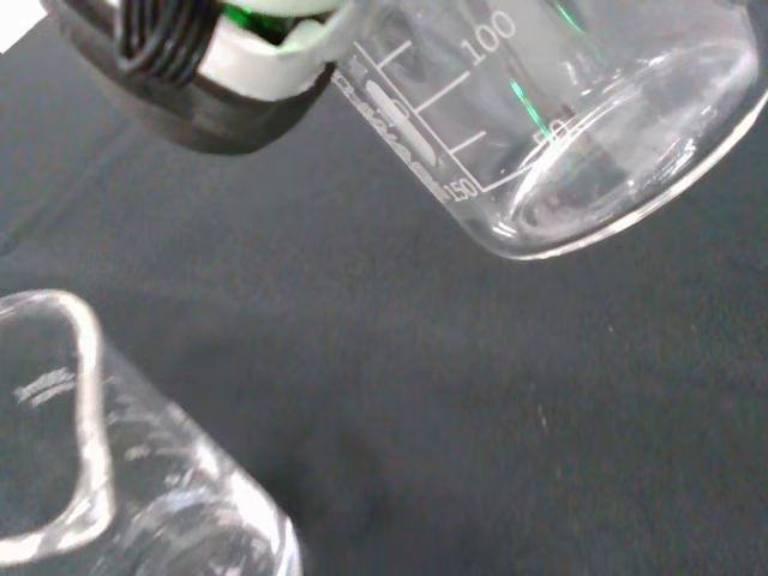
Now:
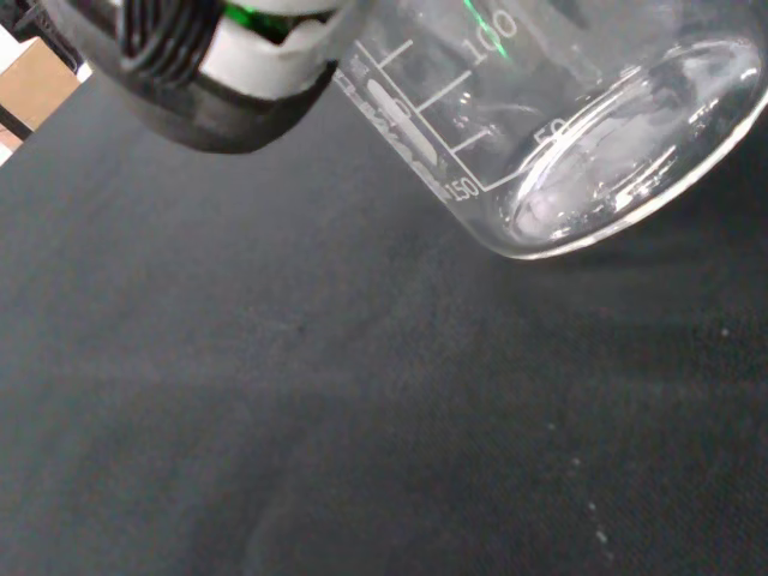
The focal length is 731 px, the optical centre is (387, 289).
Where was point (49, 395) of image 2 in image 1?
[133, 306]
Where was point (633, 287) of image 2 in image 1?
[571, 295]
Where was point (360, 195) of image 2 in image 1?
[386, 194]
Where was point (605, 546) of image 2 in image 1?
[548, 427]
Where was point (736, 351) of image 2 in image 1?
[622, 338]
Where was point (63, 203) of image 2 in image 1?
[86, 134]
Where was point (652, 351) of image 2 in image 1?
[579, 332]
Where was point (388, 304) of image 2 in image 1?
[415, 280]
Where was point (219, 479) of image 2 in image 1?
[303, 377]
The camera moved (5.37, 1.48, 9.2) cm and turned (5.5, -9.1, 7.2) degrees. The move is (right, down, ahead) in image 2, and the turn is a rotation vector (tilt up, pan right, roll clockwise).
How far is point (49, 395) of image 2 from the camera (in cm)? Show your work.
In image 1: (133, 306)
Lens distortion: small
Without the rotation = (133, 306) rotated by (-5.5, 9.1, -7.2) degrees = (264, 398)
Parallax in x = 264 - 49 = 215 px
Pixels from centre = 264 - 387 = -123 px
Depth = (focal length × move right - pixels from centre × move ahead) / parallax = (731 × 5.37 - (-123) × 9.2) / 215 = (3925.47 - (-1131.6)) / 215 = 5057.07 / 215 = 23.5 cm
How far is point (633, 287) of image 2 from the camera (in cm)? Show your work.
In image 1: (571, 295)
Lens distortion: small
Without the rotation = (571, 295) rotated by (-5.5, 9.1, -7.2) degrees = (705, 336)
Parallax in x = 705 - 633 = 72 px
Pixels from centre = 705 - 387 = 318 px
Depth = (focal length × move right - pixels from centre × move ahead) / parallax = (731 × 5.37 - 318 × 9.2) / 72 = (3925.47 - 2925.6) / 72 = 999.87 / 72 = 13.9 cm
